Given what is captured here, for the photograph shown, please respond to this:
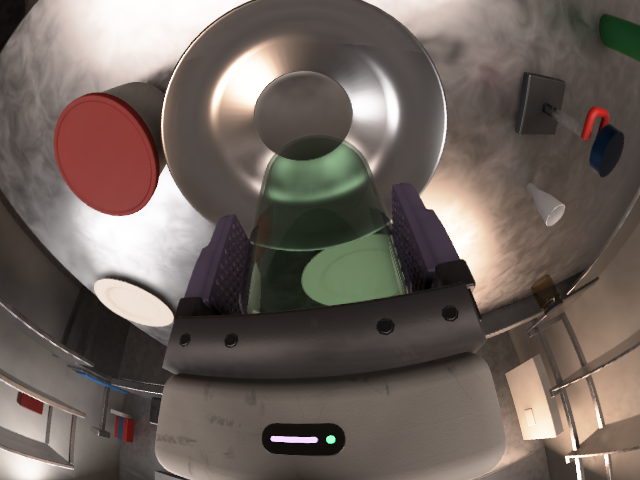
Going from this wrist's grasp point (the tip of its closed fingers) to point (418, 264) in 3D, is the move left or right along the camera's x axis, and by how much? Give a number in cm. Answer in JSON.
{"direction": "right", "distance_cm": 3.8}

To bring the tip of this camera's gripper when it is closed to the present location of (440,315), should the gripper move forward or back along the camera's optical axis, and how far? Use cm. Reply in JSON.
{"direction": "back", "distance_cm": 7.3}

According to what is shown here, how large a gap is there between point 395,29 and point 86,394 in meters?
3.577

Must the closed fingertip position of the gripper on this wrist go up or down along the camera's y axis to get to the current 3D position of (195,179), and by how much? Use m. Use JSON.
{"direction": "up", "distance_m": 0.055}

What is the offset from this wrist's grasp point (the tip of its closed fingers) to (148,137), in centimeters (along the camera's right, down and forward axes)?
(-15.0, -8.3, 4.0)

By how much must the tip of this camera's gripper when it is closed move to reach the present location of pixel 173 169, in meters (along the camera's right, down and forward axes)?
(-0.135, -0.058, 0.067)

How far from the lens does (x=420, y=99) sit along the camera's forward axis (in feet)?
0.651

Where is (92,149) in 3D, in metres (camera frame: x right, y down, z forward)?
(-0.224, -0.089, 0.163)

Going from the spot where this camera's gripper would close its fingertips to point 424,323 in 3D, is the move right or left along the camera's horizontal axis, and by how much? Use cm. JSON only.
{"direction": "right", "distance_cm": 2.8}

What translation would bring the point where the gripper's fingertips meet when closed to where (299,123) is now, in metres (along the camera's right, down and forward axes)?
(-0.022, -0.125, 0.131)

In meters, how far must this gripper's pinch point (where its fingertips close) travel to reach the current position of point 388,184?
0.178

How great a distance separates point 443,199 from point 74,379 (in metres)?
3.467

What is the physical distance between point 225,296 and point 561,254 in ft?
3.277

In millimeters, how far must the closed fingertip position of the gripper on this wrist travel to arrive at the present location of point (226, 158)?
189

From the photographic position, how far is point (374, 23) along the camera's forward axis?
14.0 centimetres

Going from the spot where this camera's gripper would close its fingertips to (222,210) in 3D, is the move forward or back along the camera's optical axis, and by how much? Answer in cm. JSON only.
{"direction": "forward", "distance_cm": 12.9}

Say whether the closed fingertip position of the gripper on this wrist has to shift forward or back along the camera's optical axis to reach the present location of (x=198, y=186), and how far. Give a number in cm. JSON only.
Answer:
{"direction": "forward", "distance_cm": 10.3}

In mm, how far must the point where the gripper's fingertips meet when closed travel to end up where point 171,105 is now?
163

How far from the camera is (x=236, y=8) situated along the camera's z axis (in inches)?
4.36

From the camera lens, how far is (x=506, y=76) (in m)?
0.218
